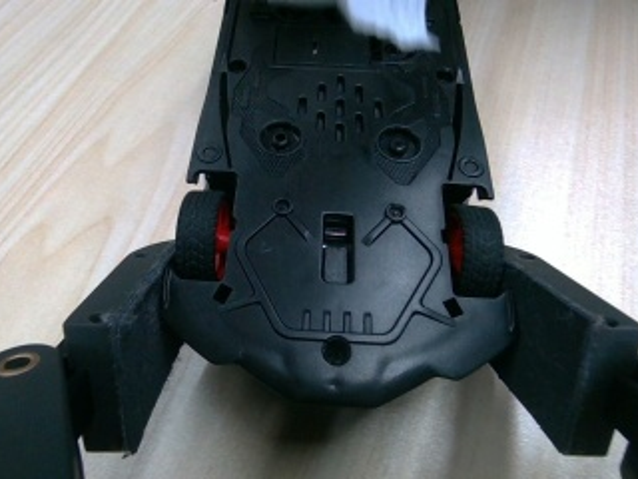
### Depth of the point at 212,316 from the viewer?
7.4 cm

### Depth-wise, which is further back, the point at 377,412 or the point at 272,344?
the point at 377,412

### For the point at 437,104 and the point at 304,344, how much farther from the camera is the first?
2.3 cm

